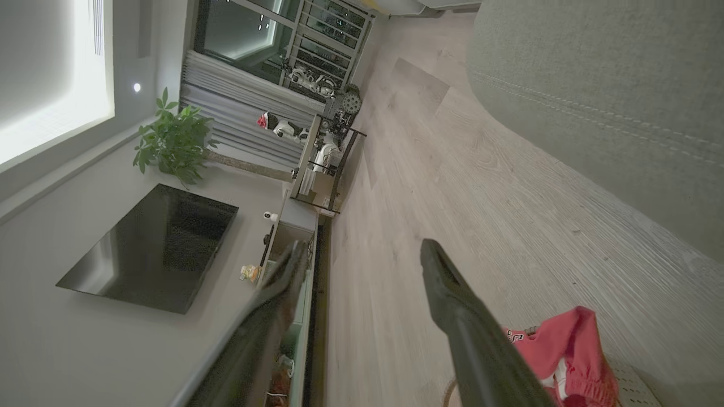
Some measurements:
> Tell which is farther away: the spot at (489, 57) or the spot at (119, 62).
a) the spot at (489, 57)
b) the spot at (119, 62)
b
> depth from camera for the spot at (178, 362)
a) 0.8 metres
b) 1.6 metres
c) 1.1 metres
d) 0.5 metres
b
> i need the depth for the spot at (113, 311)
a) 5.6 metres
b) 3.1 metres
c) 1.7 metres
c
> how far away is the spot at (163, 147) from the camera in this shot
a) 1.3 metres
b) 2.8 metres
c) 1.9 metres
b
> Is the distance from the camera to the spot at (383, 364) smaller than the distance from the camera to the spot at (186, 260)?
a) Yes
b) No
a
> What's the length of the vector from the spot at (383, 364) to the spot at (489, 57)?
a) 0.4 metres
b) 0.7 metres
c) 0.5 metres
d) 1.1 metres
d
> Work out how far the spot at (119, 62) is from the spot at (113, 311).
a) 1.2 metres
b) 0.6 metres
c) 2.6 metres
c
